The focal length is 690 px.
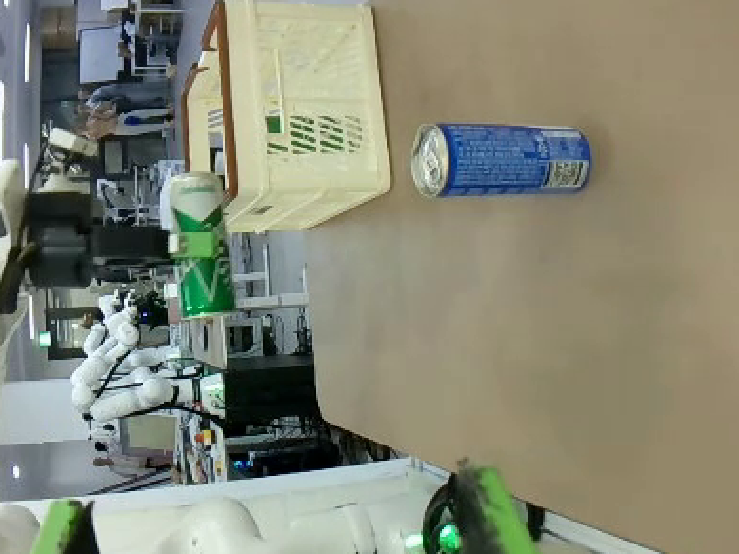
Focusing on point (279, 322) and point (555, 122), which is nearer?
point (555, 122)

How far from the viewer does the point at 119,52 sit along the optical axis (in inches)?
204.32

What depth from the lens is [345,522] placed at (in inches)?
38.43

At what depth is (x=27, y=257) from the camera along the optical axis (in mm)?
536

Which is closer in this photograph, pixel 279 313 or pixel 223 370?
pixel 223 370

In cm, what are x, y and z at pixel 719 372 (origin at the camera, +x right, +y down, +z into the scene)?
(22.9, 5.9, 40.5)

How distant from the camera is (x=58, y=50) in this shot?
5023 mm

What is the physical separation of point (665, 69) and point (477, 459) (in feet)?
1.422

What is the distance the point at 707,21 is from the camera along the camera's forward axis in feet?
1.273

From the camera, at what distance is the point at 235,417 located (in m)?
3.066

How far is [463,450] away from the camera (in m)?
0.718

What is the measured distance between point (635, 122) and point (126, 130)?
5.316 meters

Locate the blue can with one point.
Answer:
(503, 157)

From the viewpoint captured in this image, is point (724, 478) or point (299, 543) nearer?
point (724, 478)

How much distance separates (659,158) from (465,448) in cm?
38.8

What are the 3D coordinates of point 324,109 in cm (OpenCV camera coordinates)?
(-5.2, -20.5, 82.1)

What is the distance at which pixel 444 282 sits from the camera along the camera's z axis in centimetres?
74.6

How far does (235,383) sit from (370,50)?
2.392m
